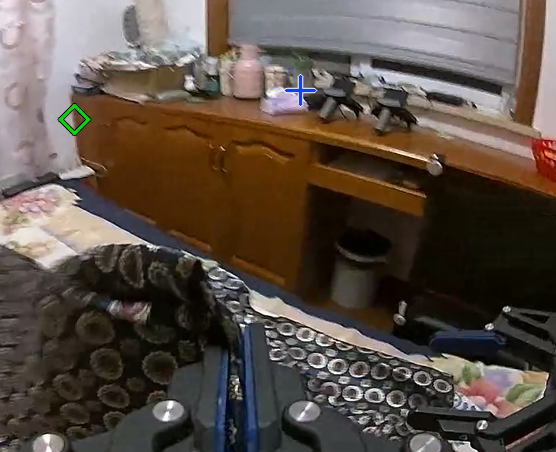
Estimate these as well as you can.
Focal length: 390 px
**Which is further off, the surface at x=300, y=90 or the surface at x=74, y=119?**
surface at x=74, y=119

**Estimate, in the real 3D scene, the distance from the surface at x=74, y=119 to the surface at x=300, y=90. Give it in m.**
1.37

